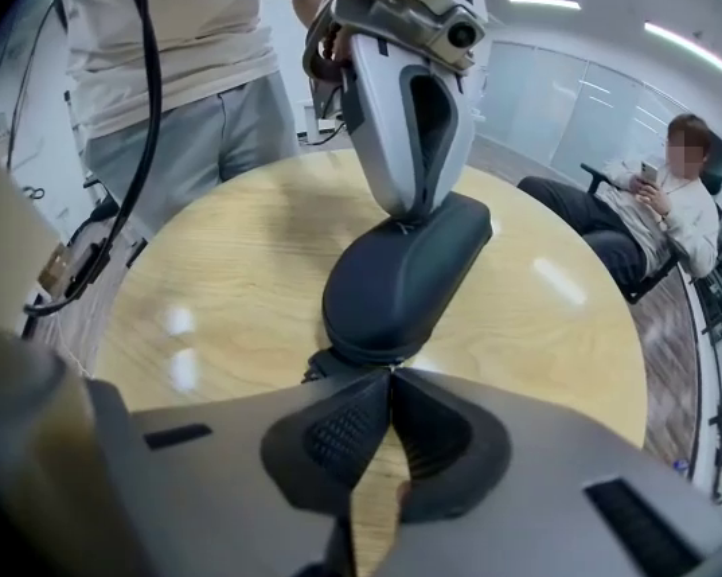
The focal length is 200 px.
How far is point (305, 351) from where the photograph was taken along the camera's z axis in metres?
0.132

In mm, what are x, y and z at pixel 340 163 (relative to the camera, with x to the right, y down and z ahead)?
(-38, -206, 302)

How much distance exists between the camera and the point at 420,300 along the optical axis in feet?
0.318

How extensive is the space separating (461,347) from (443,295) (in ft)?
0.166

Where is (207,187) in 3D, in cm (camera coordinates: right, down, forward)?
(-26.6, -16.2, 28.4)

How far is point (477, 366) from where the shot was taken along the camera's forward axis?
120 mm

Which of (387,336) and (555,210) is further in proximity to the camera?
(555,210)

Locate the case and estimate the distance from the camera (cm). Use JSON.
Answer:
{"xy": [404, 280], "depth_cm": 9.5}

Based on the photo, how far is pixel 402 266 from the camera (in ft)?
0.318

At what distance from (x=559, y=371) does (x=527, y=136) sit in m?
4.094

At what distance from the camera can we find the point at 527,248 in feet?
0.589

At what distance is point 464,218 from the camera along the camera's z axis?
121 millimetres

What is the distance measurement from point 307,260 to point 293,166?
229 millimetres

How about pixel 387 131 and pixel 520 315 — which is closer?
pixel 387 131

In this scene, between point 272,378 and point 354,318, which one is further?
point 272,378

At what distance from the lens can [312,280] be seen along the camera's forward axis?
0.546 ft

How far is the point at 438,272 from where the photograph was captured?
0.339ft

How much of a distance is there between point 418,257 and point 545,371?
131 mm
